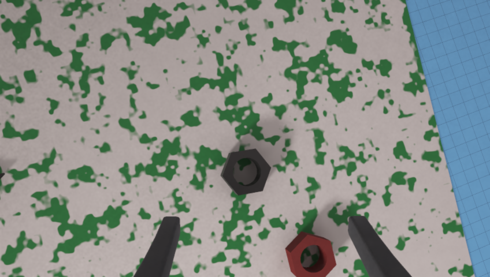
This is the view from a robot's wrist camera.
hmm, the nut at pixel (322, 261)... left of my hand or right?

Looks like right.

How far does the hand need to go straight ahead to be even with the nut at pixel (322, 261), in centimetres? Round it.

Close to 8 centimetres.

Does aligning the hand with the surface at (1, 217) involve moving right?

No

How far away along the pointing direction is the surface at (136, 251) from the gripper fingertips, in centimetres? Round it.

About 7 centimetres, forward only.

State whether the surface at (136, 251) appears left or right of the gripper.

Left.

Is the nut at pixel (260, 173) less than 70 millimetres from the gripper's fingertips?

No

